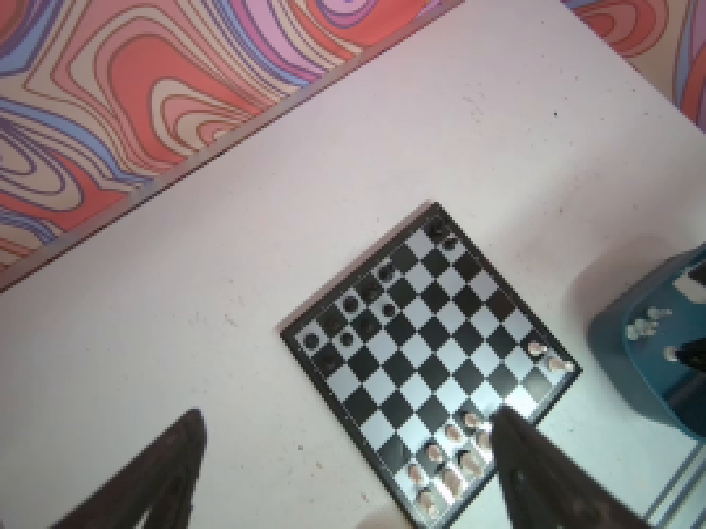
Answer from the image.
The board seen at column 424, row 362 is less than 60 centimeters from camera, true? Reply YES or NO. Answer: YES
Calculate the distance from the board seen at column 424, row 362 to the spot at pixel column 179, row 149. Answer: 45.0 centimeters
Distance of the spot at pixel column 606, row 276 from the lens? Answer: 44.8 centimeters
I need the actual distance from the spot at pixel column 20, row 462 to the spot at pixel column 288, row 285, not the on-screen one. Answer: 35.7 centimeters
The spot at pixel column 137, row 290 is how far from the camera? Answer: 38.9 centimeters
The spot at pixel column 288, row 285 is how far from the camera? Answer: 40.6 centimeters
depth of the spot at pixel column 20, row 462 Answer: 33.6 centimeters
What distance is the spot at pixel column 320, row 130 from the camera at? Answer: 46.5 centimeters
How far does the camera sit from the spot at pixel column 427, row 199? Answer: 45.2 centimeters
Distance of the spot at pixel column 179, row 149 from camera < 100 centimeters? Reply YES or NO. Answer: YES
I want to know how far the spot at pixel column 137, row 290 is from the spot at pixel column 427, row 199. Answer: 42.5 centimeters
